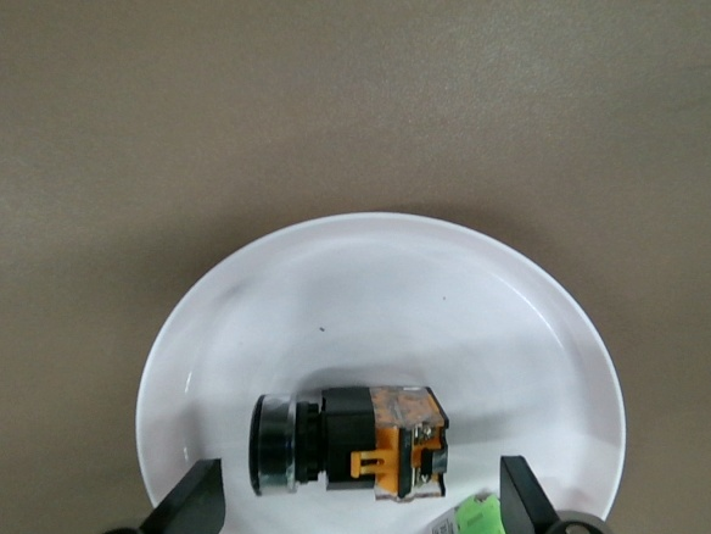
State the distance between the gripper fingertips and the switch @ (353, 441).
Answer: 13 millimetres from the fingertips.
